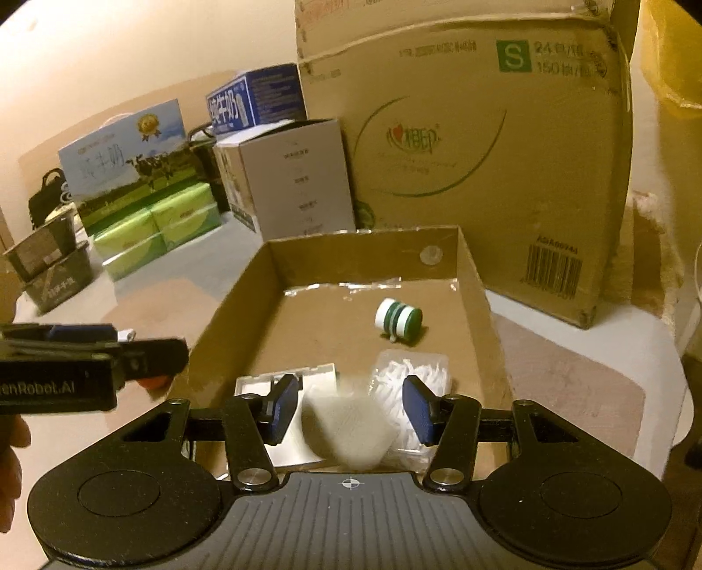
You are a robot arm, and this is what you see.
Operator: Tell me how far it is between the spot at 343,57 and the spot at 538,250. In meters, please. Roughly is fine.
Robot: I'd say 0.30 m.
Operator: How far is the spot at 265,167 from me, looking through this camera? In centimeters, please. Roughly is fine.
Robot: I'd estimate 34 cm.
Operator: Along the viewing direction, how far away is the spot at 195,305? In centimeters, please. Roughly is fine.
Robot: Close to 40 cm.
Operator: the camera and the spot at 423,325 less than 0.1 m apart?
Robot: No.
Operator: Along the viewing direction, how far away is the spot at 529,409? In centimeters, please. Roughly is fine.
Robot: About 8 cm.
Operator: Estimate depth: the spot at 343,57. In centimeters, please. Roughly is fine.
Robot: 30 cm from the camera.
